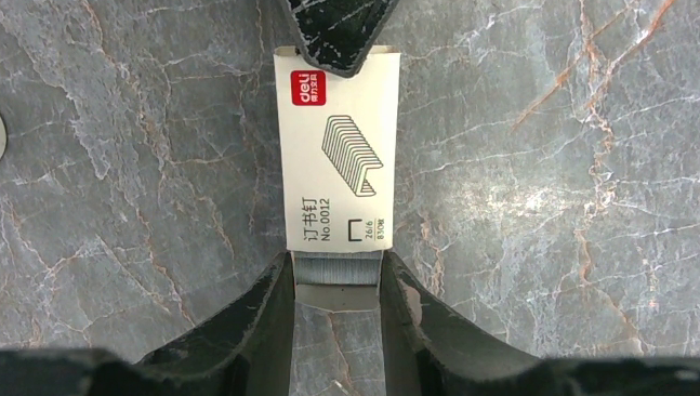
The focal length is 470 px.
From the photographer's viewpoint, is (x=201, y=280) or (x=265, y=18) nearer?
(x=265, y=18)

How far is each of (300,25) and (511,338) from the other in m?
0.121

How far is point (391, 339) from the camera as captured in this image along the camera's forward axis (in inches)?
4.04

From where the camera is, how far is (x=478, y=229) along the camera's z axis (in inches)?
5.75

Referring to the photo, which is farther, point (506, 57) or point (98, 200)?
point (98, 200)

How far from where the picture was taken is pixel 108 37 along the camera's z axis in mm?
136

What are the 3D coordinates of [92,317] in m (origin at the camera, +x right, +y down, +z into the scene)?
(-0.093, 0.043, 0.165)

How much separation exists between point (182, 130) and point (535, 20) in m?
0.107

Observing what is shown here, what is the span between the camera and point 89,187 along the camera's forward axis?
15.1 cm

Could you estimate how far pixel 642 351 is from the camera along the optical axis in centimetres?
15.5

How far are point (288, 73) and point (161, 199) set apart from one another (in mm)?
67

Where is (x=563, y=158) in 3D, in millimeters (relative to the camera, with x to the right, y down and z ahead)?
(63, -12, 138)

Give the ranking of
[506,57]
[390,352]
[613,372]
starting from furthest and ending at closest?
1. [506,57]
2. [390,352]
3. [613,372]

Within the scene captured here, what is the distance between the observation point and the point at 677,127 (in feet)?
0.437

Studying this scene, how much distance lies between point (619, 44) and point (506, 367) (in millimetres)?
105

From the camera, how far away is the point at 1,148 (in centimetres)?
14.6

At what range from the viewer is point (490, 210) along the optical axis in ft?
0.472
